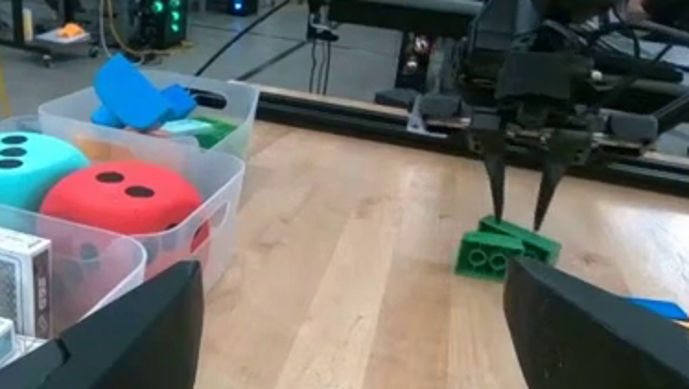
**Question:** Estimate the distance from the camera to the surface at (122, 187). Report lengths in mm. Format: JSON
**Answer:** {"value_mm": 364}

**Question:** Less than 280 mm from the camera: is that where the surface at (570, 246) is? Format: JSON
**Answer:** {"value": false}

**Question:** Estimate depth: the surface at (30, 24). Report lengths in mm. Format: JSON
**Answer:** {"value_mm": 3418}

